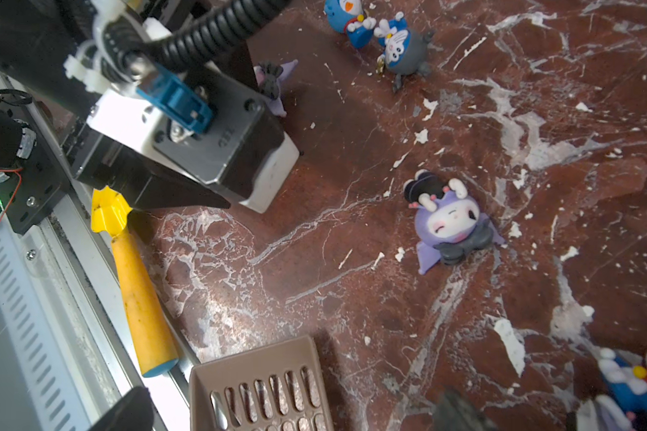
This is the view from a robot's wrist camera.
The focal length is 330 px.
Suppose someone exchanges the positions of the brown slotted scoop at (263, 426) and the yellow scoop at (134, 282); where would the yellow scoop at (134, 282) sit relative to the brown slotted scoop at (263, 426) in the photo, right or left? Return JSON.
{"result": "right"}
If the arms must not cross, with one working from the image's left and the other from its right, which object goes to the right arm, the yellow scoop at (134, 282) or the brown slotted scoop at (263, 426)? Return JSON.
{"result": "the brown slotted scoop"}
